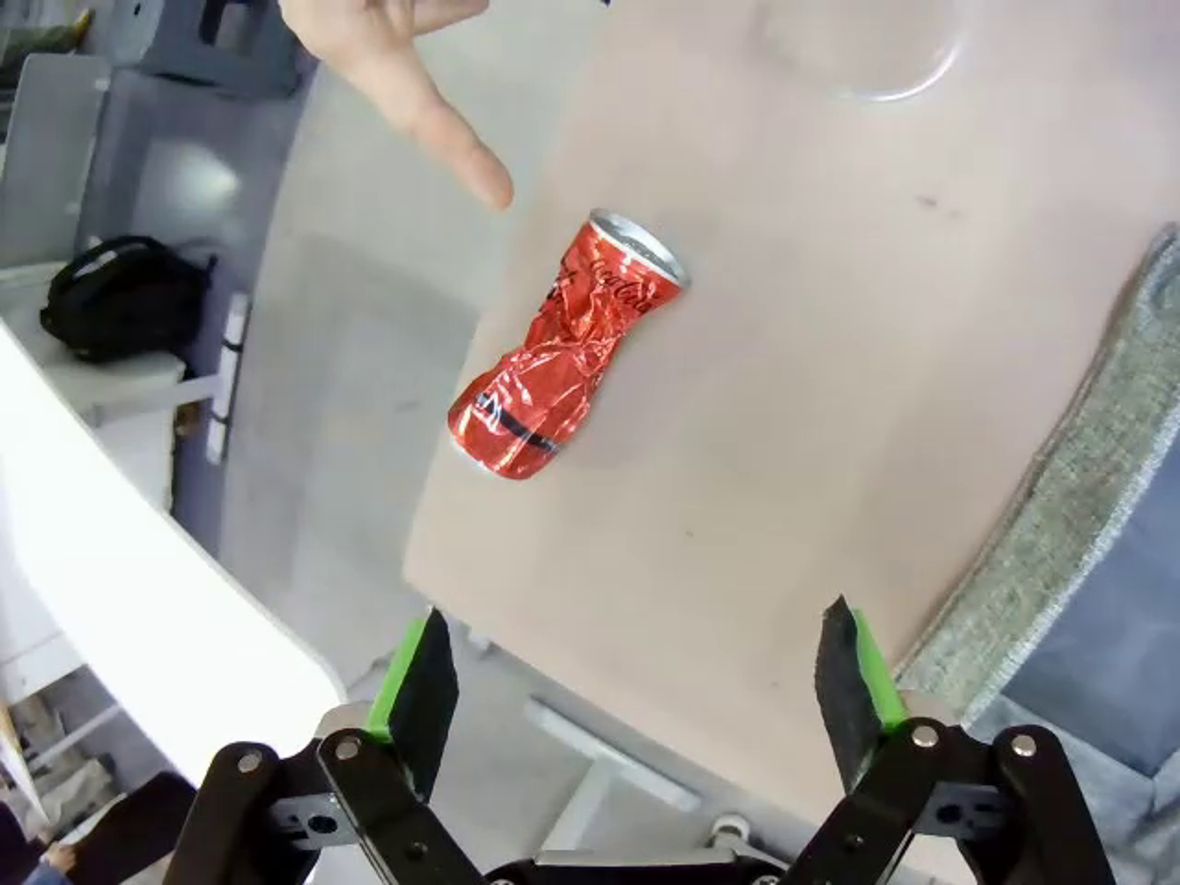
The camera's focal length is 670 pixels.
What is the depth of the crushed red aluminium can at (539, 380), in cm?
30.7
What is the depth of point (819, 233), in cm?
27.7
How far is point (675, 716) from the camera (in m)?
0.360
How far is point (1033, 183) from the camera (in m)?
0.236
